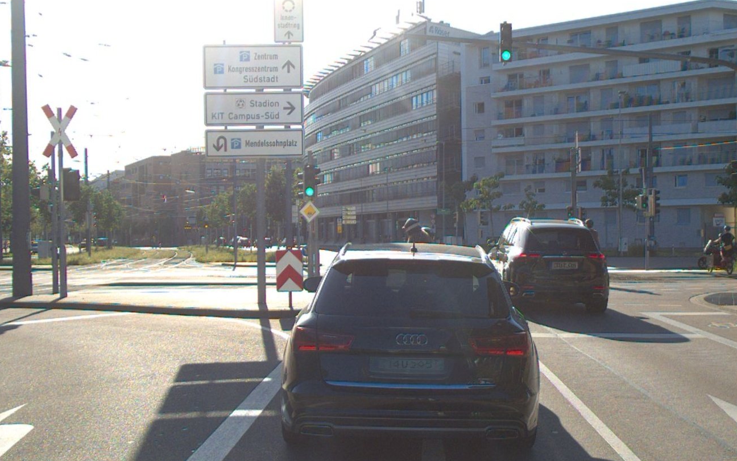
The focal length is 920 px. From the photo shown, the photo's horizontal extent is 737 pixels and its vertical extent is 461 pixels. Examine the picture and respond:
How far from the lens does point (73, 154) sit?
75.5ft

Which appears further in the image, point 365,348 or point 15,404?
point 15,404

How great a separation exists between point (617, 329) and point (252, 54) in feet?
29.5

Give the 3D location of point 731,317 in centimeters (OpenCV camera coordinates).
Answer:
(666, 152, 1646)

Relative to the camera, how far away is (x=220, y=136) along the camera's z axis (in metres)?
18.7

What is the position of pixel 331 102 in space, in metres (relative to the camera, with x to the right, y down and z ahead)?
(-0.75, -2.46, 18.67)

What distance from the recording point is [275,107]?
736 inches

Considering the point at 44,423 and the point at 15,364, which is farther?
the point at 15,364

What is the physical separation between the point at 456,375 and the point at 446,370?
0.08 metres

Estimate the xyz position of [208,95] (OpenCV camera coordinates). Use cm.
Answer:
(-321, -259, 1876)

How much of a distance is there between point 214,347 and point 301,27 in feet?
26.7

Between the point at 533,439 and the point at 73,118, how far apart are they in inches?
762

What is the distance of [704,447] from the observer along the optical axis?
6.74m

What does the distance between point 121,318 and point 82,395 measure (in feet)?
29.3

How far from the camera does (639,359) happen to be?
1113 cm

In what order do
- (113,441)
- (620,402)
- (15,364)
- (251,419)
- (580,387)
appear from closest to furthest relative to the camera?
1. (113,441)
2. (251,419)
3. (620,402)
4. (580,387)
5. (15,364)

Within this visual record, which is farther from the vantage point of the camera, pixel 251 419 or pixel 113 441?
pixel 251 419

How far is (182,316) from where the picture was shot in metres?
18.1

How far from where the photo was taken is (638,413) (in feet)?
26.1

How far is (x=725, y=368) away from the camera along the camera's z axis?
10455 mm

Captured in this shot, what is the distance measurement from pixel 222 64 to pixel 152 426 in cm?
1211

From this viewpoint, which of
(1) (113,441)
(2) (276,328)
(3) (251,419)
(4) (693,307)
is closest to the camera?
(1) (113,441)

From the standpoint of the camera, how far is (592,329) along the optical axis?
1469cm
